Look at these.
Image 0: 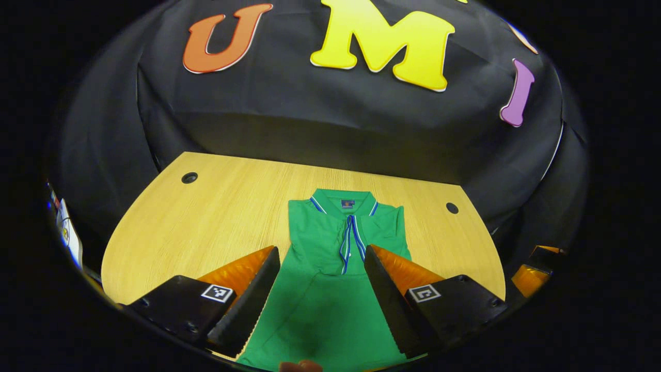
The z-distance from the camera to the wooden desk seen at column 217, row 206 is 36.8 centimeters.
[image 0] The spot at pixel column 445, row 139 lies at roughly 40.0 centimeters from the camera.
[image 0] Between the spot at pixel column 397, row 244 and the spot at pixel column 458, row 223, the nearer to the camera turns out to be the spot at pixel column 397, row 244.
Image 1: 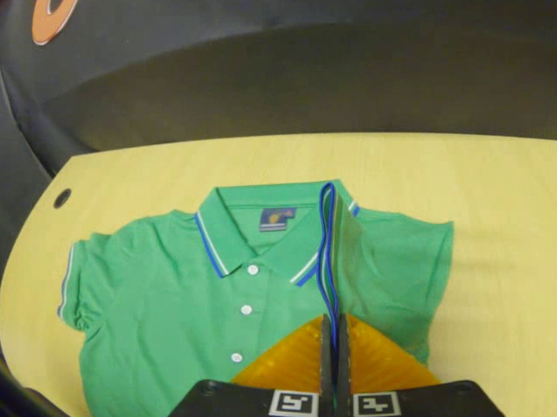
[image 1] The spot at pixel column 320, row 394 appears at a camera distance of 6.8 centimeters.
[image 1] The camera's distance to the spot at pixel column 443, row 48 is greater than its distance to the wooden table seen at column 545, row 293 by 5.1 centimeters.
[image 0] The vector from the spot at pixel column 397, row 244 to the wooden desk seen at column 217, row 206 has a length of 46.7 centimeters.
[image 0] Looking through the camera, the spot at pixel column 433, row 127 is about 38.0 centimeters away.
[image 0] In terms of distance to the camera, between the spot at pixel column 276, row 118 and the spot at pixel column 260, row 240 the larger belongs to the spot at pixel column 276, row 118.
